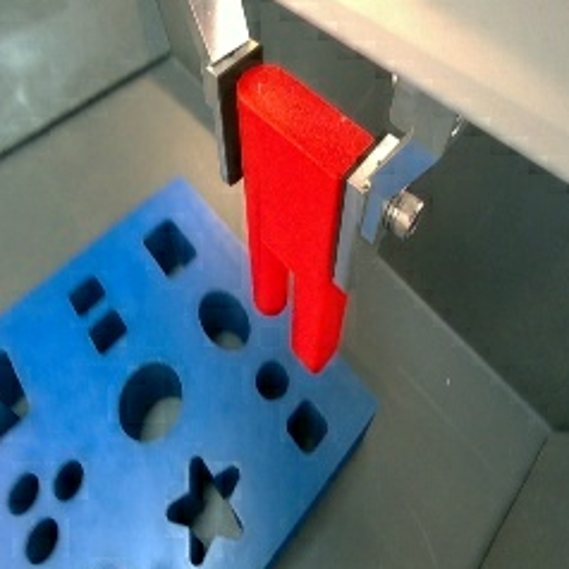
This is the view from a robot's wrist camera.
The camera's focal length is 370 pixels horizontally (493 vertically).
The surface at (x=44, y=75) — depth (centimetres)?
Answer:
Approximately 43.3 cm.
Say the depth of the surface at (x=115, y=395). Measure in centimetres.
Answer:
25.0 cm from the camera.
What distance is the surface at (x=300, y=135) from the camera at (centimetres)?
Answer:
Looks like 11.7 cm.
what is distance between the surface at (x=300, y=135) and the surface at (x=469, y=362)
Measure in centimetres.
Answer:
Best guess: 27.1 cm.
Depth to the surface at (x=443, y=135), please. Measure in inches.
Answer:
3.5 in, roughly.
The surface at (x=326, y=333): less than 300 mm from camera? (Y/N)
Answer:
Y
